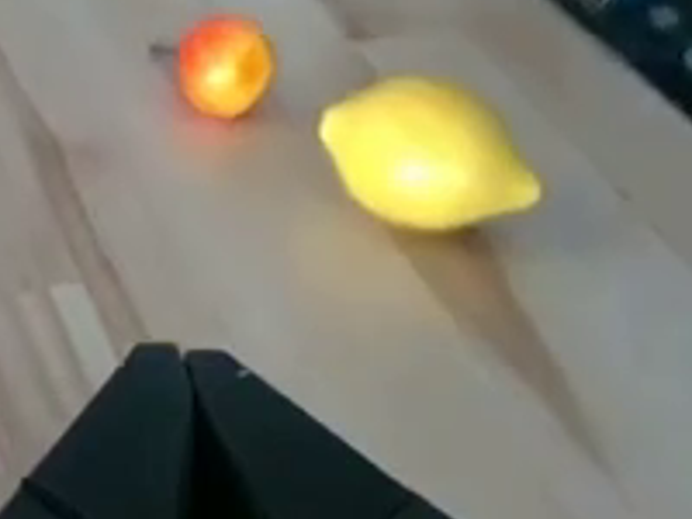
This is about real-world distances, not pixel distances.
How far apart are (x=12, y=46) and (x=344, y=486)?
0.336 metres

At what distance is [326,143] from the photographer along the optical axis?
0.344 meters

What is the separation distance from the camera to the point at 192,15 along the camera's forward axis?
0.417m

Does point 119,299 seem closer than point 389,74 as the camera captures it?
Yes

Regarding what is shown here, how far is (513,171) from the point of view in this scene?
0.339 meters

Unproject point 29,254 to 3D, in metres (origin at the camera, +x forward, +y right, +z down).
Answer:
(0.311, -0.090, -0.001)

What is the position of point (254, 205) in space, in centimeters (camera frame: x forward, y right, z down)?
(34.7, -2.9, -1.6)

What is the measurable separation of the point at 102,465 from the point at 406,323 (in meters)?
0.250

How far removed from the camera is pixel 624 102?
16.88 inches

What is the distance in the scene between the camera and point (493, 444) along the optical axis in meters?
0.302

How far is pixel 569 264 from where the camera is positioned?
35.9 centimetres

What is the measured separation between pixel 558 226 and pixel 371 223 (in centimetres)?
5.9

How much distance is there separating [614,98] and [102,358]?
0.225 metres

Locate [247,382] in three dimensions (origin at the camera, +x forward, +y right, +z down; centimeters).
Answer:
(9.8, -0.9, 1.1)

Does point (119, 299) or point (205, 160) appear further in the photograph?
point (205, 160)

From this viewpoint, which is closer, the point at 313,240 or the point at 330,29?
the point at 313,240

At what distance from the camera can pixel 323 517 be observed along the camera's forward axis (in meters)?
0.074

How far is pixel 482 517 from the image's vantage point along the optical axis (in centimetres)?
28.5

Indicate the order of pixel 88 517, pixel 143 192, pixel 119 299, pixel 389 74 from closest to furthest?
1. pixel 88 517
2. pixel 119 299
3. pixel 143 192
4. pixel 389 74

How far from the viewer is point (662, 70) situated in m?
0.445

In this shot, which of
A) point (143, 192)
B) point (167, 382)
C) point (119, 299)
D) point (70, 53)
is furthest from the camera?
point (70, 53)

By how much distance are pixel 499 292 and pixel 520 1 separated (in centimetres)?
16.9

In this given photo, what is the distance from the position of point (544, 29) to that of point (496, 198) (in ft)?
0.459
